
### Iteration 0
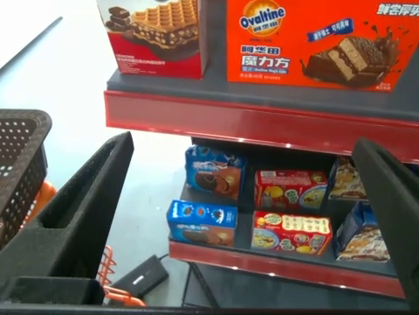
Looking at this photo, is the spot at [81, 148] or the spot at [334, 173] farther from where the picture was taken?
spot at [81, 148]


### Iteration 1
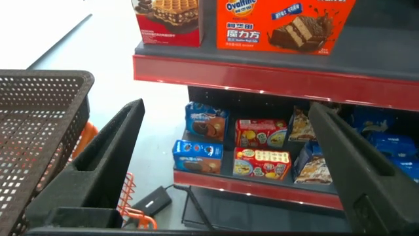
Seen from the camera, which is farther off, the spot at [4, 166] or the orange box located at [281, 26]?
spot at [4, 166]

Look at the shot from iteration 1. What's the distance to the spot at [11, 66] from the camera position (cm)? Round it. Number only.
193

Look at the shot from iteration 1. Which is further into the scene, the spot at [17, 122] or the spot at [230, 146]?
spot at [230, 146]


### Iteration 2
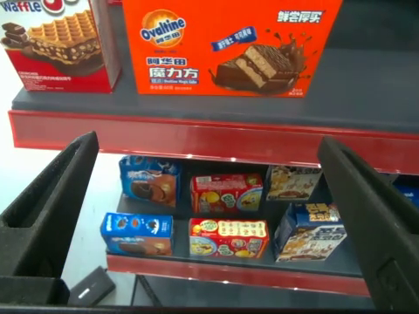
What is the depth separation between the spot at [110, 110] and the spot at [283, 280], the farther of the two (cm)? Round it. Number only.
33

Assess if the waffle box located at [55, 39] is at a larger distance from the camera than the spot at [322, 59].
No

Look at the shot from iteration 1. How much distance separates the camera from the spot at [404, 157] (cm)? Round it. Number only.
56

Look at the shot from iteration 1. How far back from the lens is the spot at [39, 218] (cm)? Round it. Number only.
6

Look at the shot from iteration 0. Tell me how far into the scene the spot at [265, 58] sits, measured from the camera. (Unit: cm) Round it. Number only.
28

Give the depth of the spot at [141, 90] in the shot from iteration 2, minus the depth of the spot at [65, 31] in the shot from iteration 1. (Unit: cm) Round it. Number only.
-219

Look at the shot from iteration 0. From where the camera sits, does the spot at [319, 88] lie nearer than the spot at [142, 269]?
Yes

